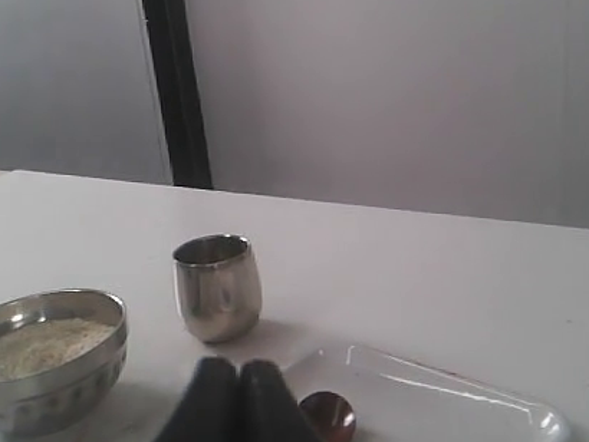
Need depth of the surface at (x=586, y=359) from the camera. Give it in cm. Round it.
53

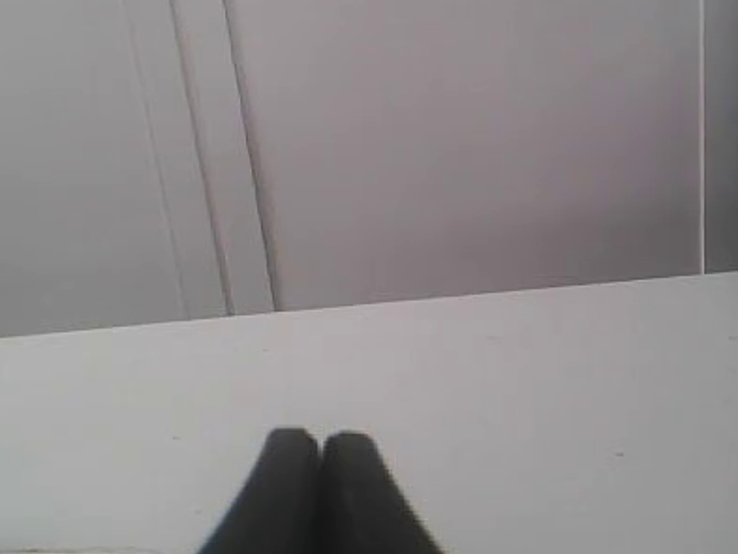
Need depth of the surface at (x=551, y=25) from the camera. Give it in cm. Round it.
102

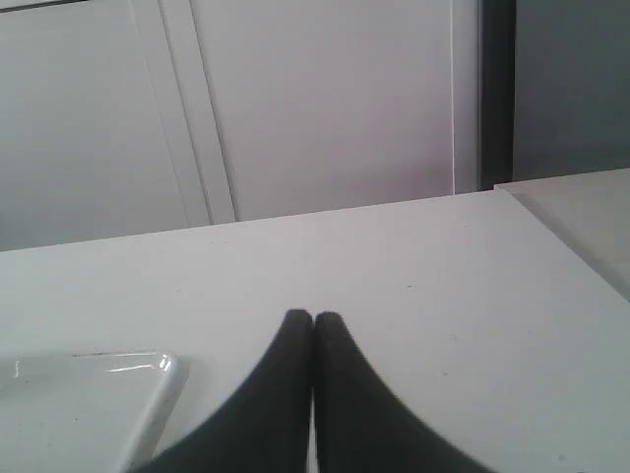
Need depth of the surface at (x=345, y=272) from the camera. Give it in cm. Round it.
59

